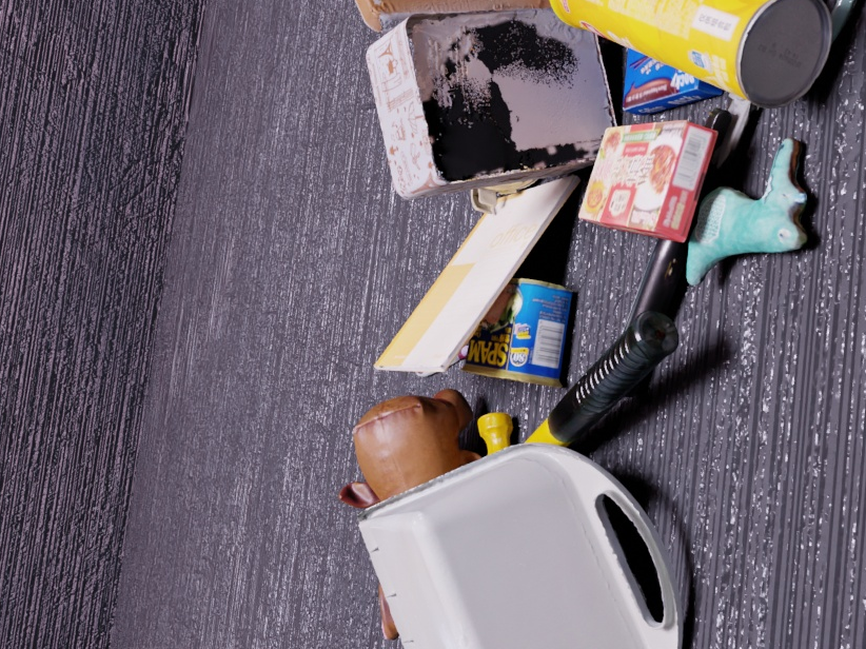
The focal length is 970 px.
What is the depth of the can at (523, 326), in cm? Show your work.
Endpoints: (461, 351), (562, 367)
True size ~ 8.7 cm
Size in pixels = sqrt((562 - 461)**2 + (367 - 351)**2) = 102 px
Depth = focal length * true size / size in pixels = 970 * 8.7 / 102 = 82.7 cm
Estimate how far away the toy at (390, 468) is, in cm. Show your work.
Endpoints: (472, 412), (380, 612)
True size ~ 19.5 cm
Size in pixels = sqrt((472 - 380)**2 + (612 - 412)**2) = 220 px
Depth = focal length * true size / size in pixels = 970 * 19.5 / 220 = 86.0 cm
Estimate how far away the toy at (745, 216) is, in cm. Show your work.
Endpoints: (795, 140), (689, 284)
True size ~ 11.3 cm
Size in pixels = sqrt((795 - 689)**2 + (284 - 140)**2) = 179 px
Depth = focal length * true size / size in pixels = 970 * 11.3 / 179 = 61.2 cm
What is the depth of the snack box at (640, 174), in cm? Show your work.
Endpoints: (672, 120), (637, 233)
True size ~ 8.4 cm
Size in pixels = sqrt((672 - 637)**2 + (233 - 120)**2) = 118 px
Depth = focal length * true size / size in pixels = 970 * 8.4 / 118 = 69.1 cm
